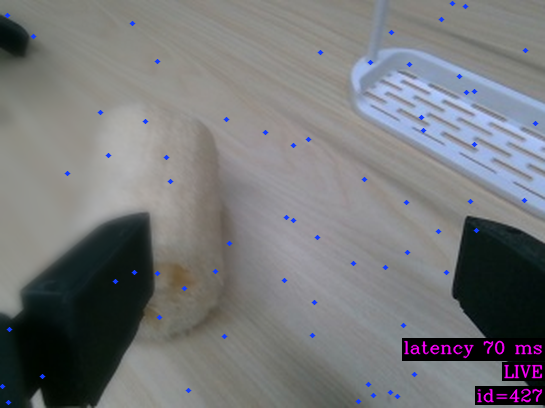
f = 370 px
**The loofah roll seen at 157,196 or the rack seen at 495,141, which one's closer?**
loofah roll

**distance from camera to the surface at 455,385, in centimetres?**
14.6

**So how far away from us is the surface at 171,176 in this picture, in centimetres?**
14.5

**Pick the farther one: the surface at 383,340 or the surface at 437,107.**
surface at 437,107

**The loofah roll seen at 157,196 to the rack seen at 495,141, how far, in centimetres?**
19.6

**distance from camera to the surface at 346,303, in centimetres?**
16.7

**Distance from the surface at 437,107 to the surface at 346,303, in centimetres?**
14.8

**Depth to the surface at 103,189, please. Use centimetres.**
13.8

